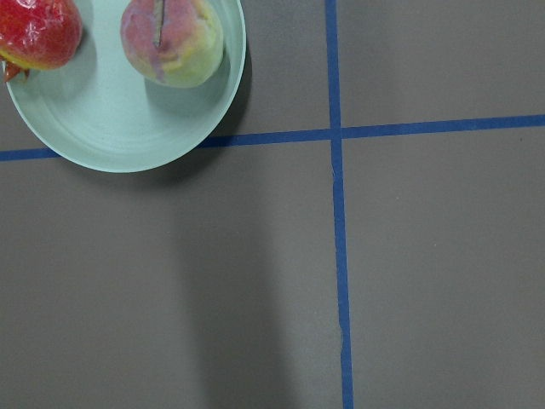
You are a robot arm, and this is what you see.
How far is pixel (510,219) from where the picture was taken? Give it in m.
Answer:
0.356 metres
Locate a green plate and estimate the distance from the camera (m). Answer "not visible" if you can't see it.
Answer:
(111,129), 0.379 metres
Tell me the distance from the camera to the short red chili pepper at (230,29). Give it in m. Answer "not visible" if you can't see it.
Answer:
not visible
